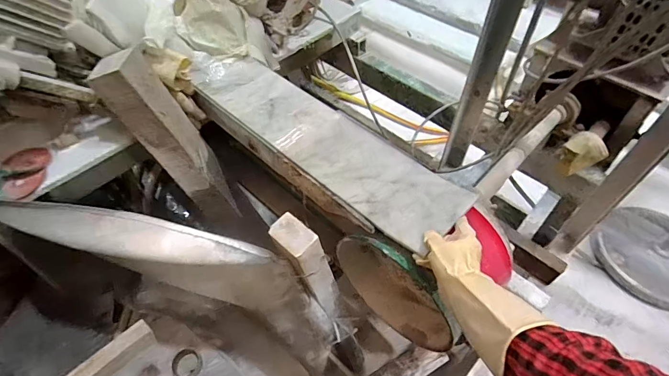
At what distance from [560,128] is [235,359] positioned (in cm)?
115.5

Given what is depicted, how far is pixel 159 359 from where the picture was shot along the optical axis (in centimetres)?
116.6

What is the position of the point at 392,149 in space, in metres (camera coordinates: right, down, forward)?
(0.105, -0.070, 0.690)

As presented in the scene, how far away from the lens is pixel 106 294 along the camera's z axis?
50.89 inches

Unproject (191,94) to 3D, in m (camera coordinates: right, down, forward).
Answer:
(-0.303, -0.197, 0.809)

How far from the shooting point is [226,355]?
1205 millimetres

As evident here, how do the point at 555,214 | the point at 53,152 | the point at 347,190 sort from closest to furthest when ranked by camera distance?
1. the point at 347,190
2. the point at 53,152
3. the point at 555,214

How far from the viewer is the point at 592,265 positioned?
1.358 meters

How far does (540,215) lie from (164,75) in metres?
1.012

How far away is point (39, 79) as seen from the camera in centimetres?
67.5

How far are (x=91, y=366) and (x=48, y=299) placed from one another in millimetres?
742

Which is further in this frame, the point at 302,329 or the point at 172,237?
the point at 302,329

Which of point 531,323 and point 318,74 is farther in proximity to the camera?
point 318,74

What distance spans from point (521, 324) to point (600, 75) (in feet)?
2.699

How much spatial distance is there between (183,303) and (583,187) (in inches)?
48.62

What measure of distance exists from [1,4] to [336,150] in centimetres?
57.9

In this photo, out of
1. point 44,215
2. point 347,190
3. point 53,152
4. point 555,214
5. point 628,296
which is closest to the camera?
point 347,190

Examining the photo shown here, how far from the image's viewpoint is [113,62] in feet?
2.286

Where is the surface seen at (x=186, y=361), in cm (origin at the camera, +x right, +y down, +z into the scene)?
(-45.5, 53.3, 117.3)

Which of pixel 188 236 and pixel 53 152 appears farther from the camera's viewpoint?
pixel 53 152

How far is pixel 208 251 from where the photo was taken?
698 millimetres

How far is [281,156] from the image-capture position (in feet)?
2.278

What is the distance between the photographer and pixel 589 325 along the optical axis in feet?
4.122
